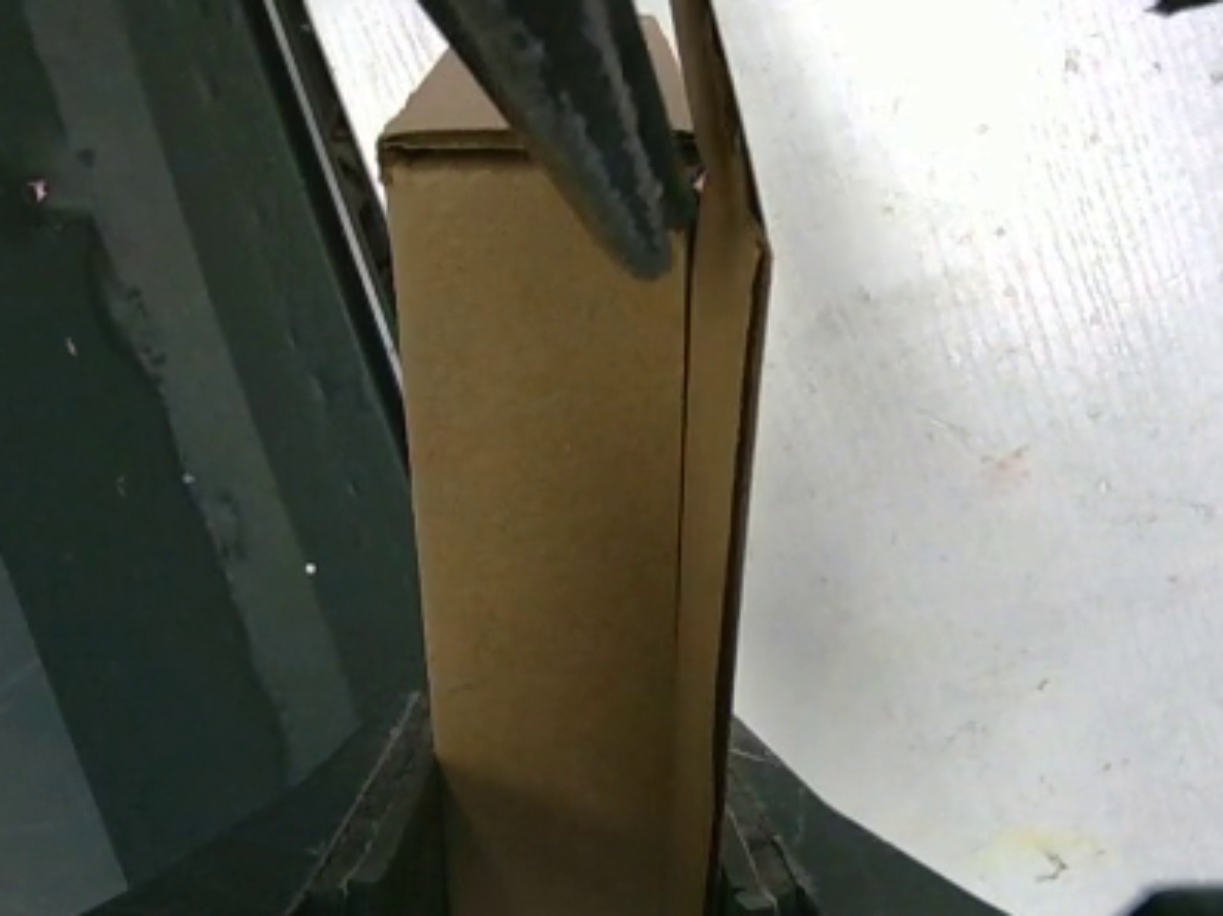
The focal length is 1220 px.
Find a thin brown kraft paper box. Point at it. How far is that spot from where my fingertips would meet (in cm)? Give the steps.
Where the fingertips would meet: pixel (542, 669), depth: about 14.9 cm
Thin brown kraft paper box: pixel (577, 394), depth: about 9.7 cm
Ahead = object depth - fingertip depth = 9.7 - 14.9 = -5.2 cm
Right of the fingertips: about 0.4 cm
Down from the fingertips: about -2.8 cm
Total distance = sqrt(ahead^2 + right^2 + down^2) = sqrt((-5.2)^2 + 0.4^2 + (-2.8)^2) = 5.9 cm
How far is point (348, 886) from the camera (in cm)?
8.2
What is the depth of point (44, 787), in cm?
37.7
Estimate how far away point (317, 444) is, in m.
0.334
